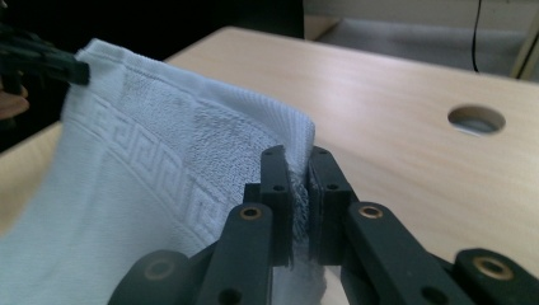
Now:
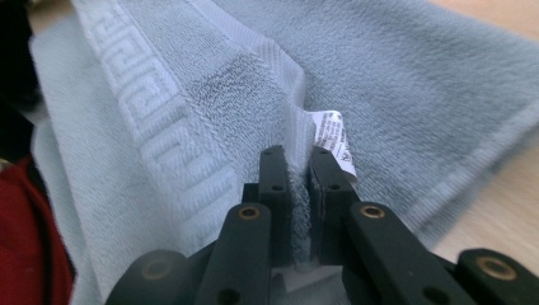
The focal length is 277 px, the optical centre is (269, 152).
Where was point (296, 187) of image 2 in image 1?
moved
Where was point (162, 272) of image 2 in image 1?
on the gripper
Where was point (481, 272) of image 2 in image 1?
on the gripper
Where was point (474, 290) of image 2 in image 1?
on the gripper
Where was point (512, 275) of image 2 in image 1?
on the gripper
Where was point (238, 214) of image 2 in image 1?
on the gripper
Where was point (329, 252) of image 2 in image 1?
on the gripper
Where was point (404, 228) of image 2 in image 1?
on the gripper
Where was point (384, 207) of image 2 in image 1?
on the gripper
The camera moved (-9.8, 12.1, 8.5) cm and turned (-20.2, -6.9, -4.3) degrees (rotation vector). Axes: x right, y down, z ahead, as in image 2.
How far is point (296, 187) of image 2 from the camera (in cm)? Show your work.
In image 1: it moved, so can't triangulate
Depth by eye ≈ 9.4 cm
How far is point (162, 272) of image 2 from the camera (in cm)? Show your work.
In image 1: it moves with the camera, so can't triangulate
Depth by eye ≈ 5.4 cm
